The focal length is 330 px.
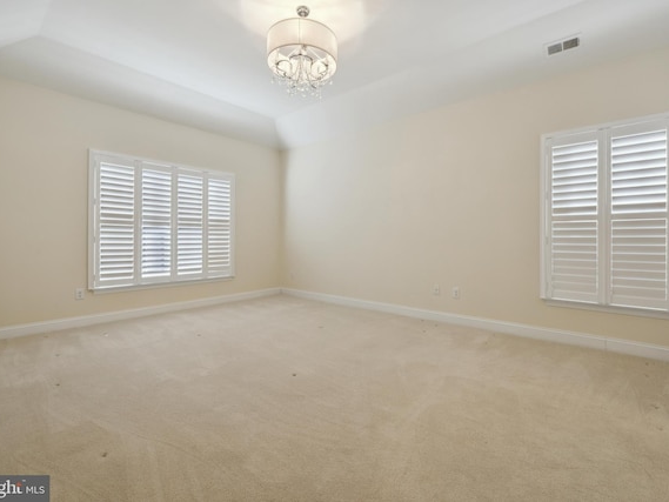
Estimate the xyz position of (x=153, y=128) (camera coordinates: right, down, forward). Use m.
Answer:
(-2.40, -1.63, 4.41)

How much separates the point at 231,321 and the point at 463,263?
2.96 m

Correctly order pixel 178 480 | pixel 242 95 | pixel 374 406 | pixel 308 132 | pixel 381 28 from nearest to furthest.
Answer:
pixel 178 480 → pixel 374 406 → pixel 381 28 → pixel 242 95 → pixel 308 132

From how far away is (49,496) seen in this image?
134 centimetres

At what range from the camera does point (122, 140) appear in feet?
13.6

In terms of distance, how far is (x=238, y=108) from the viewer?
4798mm

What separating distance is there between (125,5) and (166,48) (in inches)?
24.4

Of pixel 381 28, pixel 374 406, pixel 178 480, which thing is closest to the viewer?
pixel 178 480

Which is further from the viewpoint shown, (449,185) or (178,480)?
(449,185)

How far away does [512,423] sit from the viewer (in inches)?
71.6

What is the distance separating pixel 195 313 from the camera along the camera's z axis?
4545 mm

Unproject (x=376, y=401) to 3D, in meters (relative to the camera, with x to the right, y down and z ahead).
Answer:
(0.28, 0.98, 2.10)

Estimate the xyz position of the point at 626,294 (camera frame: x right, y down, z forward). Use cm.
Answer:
(260, 39, 282)

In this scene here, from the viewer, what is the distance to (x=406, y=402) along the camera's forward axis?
6.83 feet

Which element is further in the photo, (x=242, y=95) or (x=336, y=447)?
(x=242, y=95)

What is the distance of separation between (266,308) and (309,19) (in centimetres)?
359

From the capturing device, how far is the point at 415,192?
13.9 feet

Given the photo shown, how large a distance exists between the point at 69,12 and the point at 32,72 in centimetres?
105

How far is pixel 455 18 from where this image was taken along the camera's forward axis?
277 centimetres

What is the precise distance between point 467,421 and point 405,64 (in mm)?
3488

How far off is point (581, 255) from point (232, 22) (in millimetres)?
3849

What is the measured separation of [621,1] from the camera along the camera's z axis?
2.46m

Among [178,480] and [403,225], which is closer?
[178,480]
